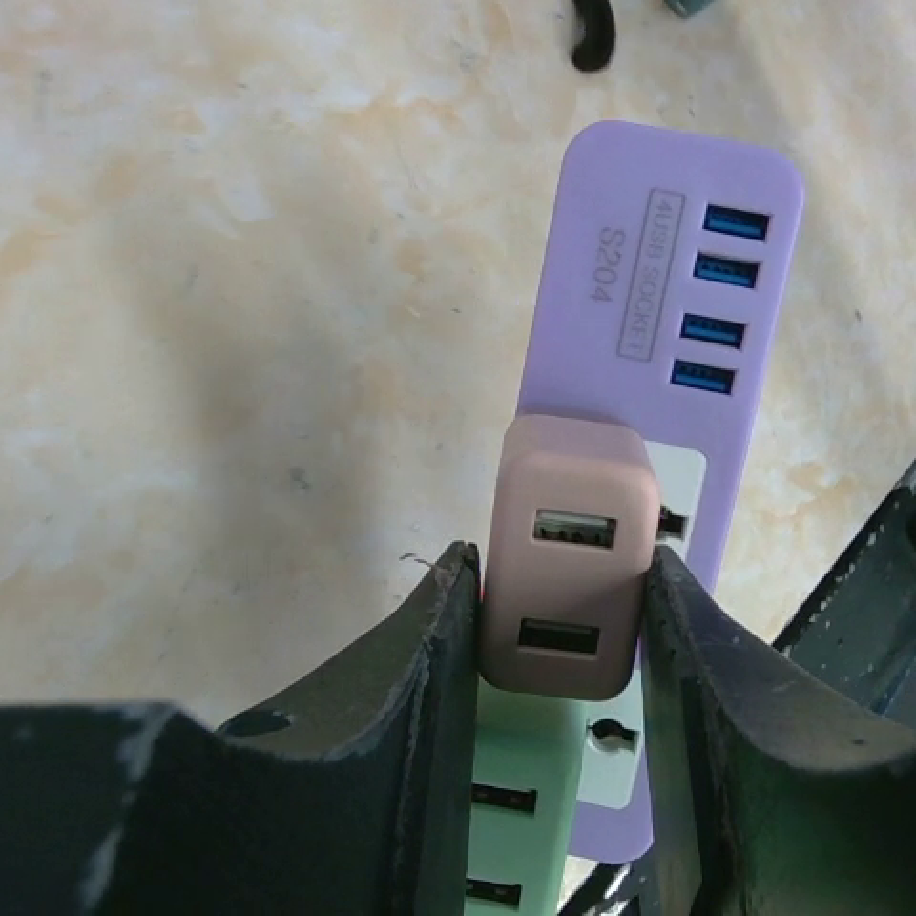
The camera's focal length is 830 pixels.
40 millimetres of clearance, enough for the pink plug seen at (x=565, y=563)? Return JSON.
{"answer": true}
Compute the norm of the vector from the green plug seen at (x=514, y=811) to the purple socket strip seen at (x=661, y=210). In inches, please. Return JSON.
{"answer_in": 4.5}
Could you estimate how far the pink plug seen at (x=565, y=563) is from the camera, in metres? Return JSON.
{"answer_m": 0.128}
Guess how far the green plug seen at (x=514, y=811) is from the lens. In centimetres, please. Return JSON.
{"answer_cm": 14.5}
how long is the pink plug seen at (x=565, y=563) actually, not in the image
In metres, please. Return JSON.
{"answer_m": 0.045}
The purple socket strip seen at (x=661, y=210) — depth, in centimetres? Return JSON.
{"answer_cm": 16.1}
